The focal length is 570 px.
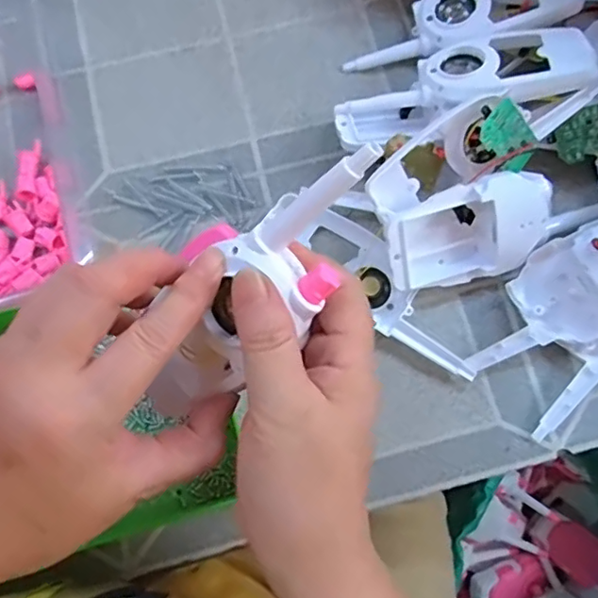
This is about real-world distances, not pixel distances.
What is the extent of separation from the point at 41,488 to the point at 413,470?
0.23m

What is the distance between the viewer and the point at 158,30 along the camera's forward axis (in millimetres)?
438

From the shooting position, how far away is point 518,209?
0.35 meters

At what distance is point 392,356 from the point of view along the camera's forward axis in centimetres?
37.9

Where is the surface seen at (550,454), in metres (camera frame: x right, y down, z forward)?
(0.159, 0.098, 0.360)

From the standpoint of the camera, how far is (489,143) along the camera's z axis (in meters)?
0.35

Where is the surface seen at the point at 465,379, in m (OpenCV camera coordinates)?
(0.108, 0.052, 0.370)

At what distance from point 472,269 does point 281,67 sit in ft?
0.67

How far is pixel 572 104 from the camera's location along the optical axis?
369 mm

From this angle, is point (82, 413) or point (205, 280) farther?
point (205, 280)

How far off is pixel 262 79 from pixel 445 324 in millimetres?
221

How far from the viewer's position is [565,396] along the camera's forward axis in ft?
1.19

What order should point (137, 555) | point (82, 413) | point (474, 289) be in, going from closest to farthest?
point (82, 413), point (137, 555), point (474, 289)

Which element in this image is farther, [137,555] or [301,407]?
[137,555]

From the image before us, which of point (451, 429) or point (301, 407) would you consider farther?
point (451, 429)

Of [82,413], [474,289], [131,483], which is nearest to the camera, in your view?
[82,413]

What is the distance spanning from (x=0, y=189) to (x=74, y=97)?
88 mm

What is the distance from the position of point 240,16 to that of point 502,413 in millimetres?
343

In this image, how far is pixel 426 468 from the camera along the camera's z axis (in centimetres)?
35.9

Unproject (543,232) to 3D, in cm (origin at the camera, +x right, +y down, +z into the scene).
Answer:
(15.6, -4.2, 36.4)

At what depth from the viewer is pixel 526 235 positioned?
1.178ft

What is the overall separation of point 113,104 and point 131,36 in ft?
0.19

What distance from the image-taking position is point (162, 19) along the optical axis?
44.0cm
